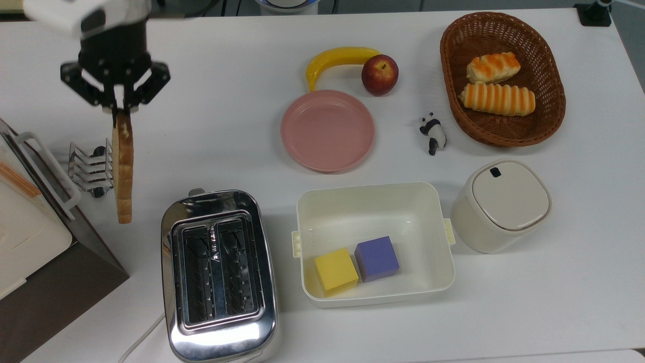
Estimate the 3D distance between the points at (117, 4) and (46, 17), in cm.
6.8
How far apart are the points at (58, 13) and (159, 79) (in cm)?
16.7
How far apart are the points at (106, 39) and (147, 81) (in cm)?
10.9
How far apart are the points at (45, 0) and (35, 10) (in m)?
0.014
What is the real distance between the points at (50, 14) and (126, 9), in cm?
7.3
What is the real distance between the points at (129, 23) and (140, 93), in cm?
12.0
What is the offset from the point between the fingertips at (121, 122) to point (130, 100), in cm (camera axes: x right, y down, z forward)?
2.9, -2.5, -3.9
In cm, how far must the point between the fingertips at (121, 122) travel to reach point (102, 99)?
5.4
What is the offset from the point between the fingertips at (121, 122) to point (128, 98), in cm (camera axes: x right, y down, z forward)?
2.8, -2.7, -4.1
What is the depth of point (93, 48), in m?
0.512
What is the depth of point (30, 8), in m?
0.439
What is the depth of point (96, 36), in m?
0.499
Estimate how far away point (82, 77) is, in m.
0.562
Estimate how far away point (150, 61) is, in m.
0.575
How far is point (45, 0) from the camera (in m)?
0.439
